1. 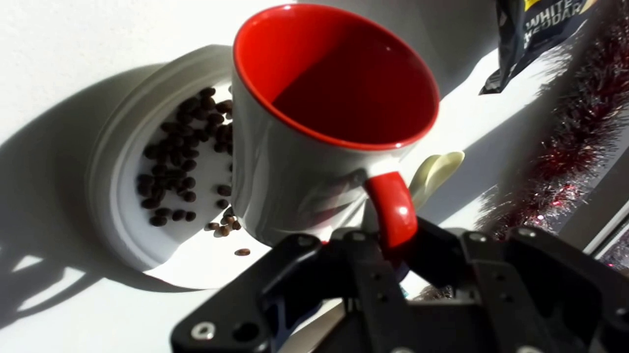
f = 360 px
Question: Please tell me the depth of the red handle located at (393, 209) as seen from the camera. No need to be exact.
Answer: 0.13 m

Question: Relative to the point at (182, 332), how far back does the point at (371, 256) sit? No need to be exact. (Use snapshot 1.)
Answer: 0.03 m

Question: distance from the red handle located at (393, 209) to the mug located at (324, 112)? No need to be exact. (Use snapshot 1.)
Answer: 0.08 m

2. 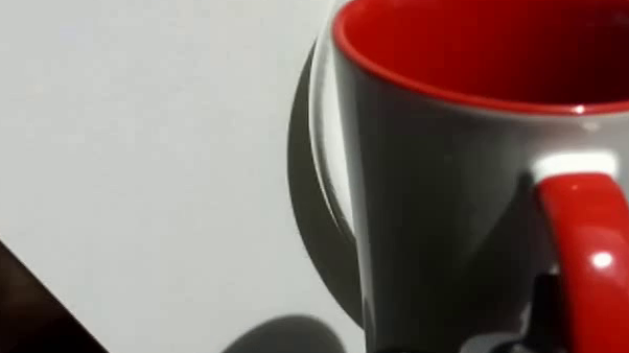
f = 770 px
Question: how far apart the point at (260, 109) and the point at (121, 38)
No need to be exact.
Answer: 0.06 m

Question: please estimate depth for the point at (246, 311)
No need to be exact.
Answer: 0.36 m

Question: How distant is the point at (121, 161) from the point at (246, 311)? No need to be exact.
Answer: 0.09 m

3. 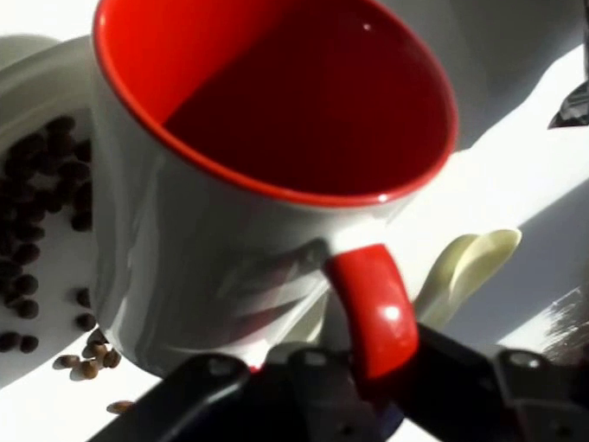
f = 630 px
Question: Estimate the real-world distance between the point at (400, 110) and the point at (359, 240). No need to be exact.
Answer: 0.05 m

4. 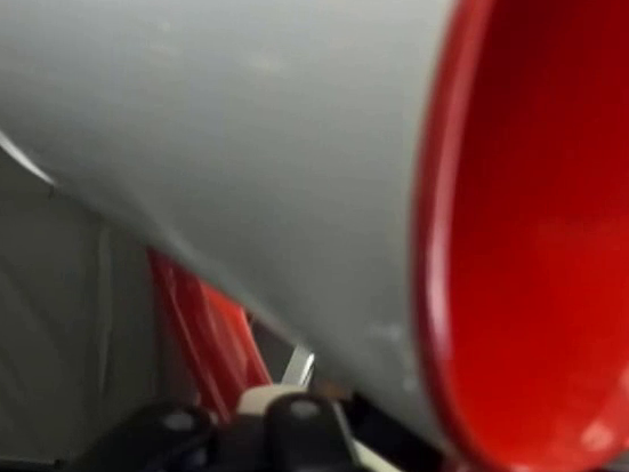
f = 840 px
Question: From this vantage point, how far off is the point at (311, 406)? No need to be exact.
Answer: 0.12 m

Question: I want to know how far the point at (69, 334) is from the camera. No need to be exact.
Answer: 2.51 m

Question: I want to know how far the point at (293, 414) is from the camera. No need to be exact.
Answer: 0.12 m

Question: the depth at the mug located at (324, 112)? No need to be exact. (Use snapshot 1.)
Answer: 0.19 m

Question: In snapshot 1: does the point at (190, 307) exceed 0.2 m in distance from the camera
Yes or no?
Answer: yes

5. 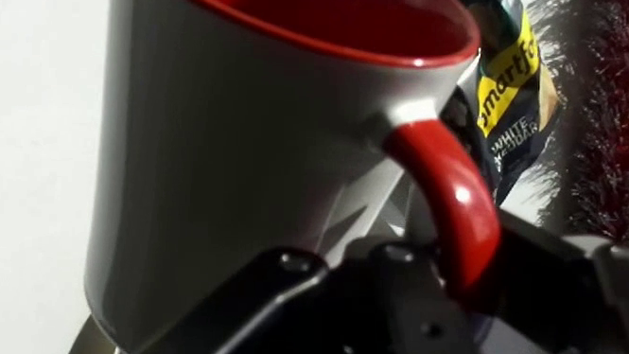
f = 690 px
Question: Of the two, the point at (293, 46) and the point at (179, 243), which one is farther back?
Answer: the point at (179, 243)

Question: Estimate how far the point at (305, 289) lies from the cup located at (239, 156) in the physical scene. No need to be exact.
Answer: 0.03 m

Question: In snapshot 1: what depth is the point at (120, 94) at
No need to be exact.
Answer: 0.21 m

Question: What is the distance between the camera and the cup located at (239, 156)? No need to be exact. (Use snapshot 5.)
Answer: 0.14 m

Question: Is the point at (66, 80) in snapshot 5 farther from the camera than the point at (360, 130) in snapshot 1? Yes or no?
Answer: yes

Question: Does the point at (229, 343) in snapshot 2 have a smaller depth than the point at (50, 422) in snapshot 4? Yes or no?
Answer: yes

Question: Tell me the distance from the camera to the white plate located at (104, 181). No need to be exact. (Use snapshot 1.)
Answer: 0.23 m

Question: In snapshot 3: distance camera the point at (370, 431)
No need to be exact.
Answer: 0.10 m

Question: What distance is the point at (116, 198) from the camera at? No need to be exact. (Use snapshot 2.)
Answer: 0.34 m

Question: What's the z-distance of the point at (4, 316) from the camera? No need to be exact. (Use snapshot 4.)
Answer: 2.40 m

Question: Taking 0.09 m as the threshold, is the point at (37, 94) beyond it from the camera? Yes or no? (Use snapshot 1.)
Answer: yes

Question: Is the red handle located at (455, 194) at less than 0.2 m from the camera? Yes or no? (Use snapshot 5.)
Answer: yes

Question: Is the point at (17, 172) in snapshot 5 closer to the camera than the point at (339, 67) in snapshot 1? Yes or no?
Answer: no

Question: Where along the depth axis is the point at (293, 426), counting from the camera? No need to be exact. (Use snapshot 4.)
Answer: 0.11 m

